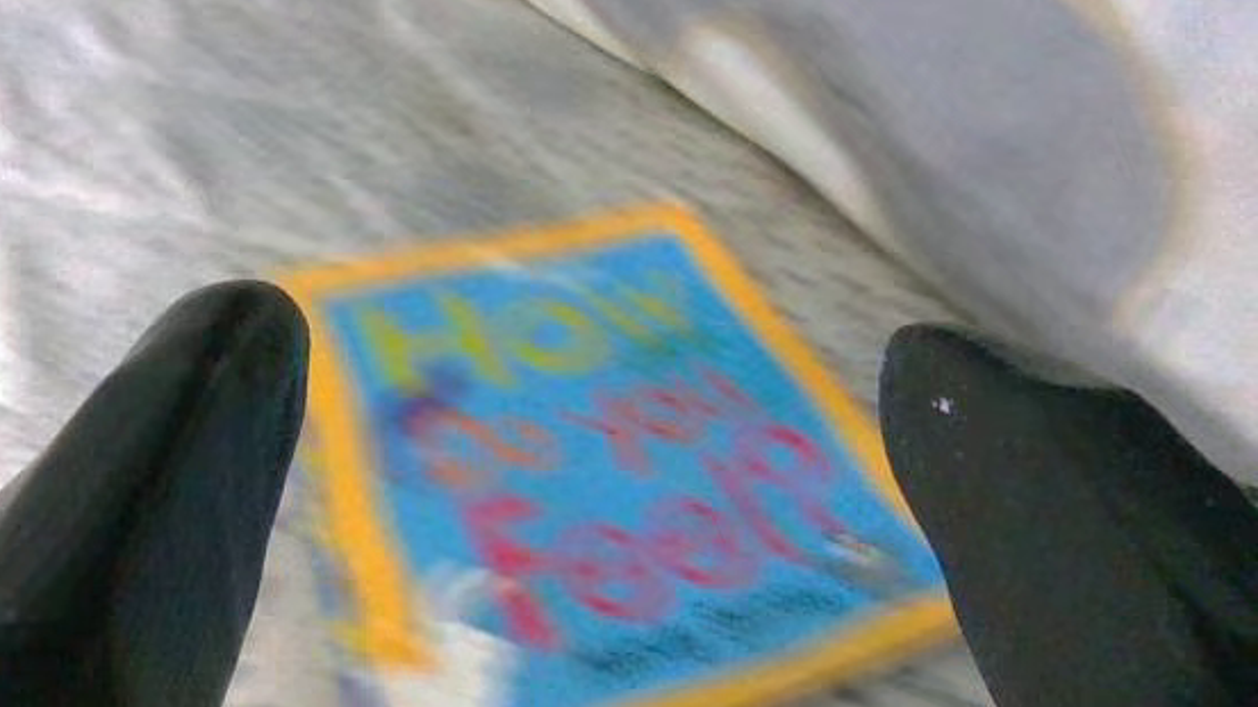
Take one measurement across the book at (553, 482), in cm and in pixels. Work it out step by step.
True span: about 16.6 cm
Edges: (316, 575), (831, 375)
Span in the image = sqrt((831 - 316)^2 + (575 - 375)^2) = 552 px
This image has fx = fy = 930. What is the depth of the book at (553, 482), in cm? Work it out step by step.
Depth = focal length * true span / span in the image = 930 * 16.6 / 552 = 28.0 cm
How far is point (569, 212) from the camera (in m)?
0.370
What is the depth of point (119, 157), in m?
0.378
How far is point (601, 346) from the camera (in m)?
0.302
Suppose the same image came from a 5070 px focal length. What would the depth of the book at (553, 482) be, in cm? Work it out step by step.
Depth = focal length * true span / span in the image = 5070 * 16.6 / 552 = 152.5 cm
